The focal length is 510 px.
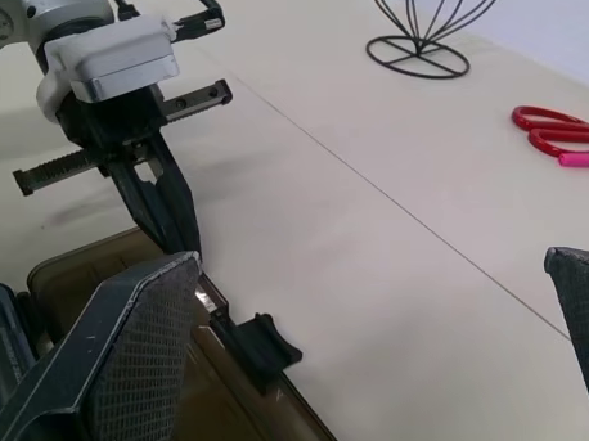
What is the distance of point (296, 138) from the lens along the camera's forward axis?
1.465 feet

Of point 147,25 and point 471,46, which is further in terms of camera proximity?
point 471,46

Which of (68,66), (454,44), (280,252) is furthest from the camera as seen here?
(454,44)

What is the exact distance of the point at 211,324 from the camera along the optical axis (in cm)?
26.2

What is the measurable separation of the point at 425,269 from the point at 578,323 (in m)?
0.237

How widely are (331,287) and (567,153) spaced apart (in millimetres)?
300

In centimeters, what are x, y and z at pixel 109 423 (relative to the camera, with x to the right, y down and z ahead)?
(-2.3, 2.5, 6.2)

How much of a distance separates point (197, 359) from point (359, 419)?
0.083m

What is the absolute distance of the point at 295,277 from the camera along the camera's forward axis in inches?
11.97

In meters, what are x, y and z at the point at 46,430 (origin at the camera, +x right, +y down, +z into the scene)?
(-0.028, 0.023, 0.056)

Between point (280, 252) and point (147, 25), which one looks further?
point (280, 252)

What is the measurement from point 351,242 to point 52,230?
0.619ft

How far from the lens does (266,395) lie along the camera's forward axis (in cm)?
23.5

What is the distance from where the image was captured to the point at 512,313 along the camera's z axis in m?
0.300

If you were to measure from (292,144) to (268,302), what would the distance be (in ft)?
0.615

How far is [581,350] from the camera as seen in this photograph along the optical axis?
0.290 feet

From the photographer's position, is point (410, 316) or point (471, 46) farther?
point (471, 46)

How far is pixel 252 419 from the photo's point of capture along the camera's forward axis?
0.742ft

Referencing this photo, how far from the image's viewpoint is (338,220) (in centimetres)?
35.6

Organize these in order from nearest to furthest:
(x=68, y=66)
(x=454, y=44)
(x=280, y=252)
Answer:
(x=68, y=66), (x=280, y=252), (x=454, y=44)

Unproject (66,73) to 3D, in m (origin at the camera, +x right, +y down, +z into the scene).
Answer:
(-0.105, -0.068, 0.236)

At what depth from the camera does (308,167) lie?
1.342 ft

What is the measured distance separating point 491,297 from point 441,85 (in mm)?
347
